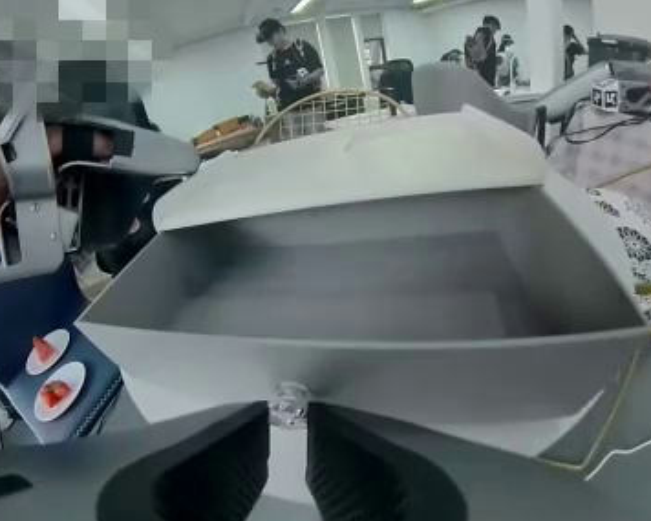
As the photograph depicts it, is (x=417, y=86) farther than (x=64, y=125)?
Yes

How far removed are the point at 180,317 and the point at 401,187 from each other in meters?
0.19

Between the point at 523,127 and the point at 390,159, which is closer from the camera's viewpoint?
the point at 390,159

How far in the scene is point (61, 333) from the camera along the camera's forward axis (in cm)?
54.9

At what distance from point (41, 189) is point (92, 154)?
1.66 inches

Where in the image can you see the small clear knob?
(289, 403)

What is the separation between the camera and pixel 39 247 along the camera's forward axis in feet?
0.40

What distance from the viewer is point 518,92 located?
194.6 centimetres

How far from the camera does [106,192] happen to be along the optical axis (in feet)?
0.58

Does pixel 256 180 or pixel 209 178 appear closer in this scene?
pixel 256 180

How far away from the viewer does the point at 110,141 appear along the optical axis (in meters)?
0.15

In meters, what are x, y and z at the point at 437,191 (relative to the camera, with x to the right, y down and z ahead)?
(0.057, -0.035, 0.136)

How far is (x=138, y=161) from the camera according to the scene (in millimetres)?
163

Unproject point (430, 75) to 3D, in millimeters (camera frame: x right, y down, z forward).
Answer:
(357, -607, 805)

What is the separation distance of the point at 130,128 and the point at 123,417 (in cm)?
56.0

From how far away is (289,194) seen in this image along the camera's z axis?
0.15 meters

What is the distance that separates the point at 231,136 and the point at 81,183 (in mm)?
6339

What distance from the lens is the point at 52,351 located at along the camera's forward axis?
48.2 centimetres
